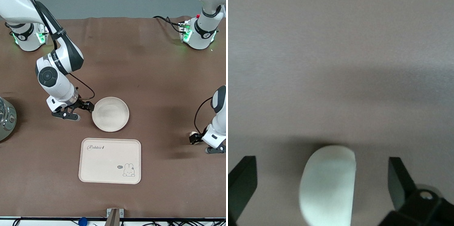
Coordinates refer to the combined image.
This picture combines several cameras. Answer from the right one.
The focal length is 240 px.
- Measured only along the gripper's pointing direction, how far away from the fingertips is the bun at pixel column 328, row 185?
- The bun at pixel column 328, row 185 is 0.9 cm ahead.
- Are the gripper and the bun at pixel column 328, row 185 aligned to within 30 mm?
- yes
